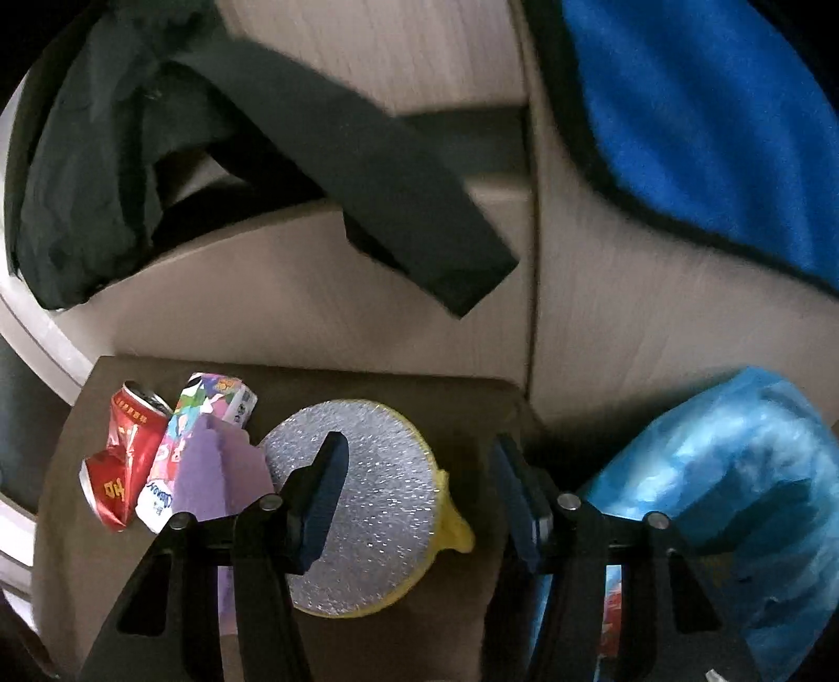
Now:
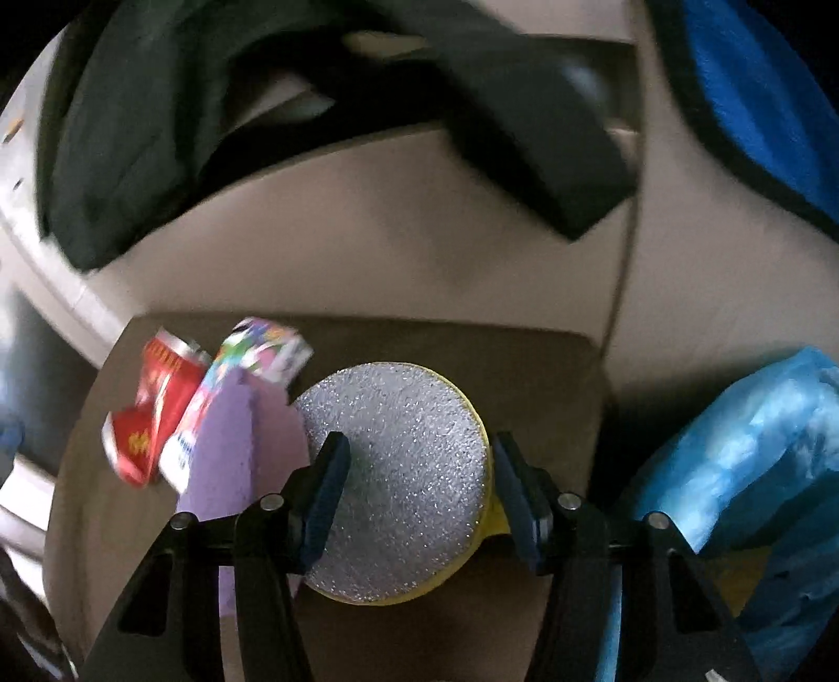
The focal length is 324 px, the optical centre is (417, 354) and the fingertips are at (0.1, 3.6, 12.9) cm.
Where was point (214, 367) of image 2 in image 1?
[175, 418]
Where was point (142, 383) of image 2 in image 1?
[112, 428]
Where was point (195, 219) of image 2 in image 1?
[149, 277]
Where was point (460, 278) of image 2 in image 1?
[380, 337]
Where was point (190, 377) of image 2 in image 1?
[155, 428]
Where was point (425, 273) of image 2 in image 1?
[349, 333]
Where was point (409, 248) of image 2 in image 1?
[332, 312]
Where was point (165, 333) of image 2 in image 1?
[129, 385]
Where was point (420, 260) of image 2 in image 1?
[343, 323]
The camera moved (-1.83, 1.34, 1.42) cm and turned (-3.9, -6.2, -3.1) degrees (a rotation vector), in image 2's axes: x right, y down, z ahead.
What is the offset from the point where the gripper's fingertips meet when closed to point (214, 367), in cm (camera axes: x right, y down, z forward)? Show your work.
Match in image 1: (175, 418)
Lens distortion: too large to triangulate
Depth by eye ≈ 16.3 cm
Right of the camera ≈ -12.0 cm
Down from the camera ≈ 0.7 cm
Offset = (right, down, depth) − fingertips = (-12.0, 0.7, 16.3) − (0.1, 3.6, 12.9) = (-12.1, -2.9, 3.4) cm
Between the fingers? no
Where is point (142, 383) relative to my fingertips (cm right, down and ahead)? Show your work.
Match in image 1: (112, 428)
Lens distortion: too large to triangulate
Depth by eye ≈ 15.6 cm
Right of the camera ≈ -18.3 cm
Down from the camera ≈ 1.9 cm
Offset = (right, down, depth) − fingertips = (-18.3, 1.9, 15.6) − (0.1, 3.6, 12.9) = (-18.4, -1.7, 2.7) cm
Between the fingers? no
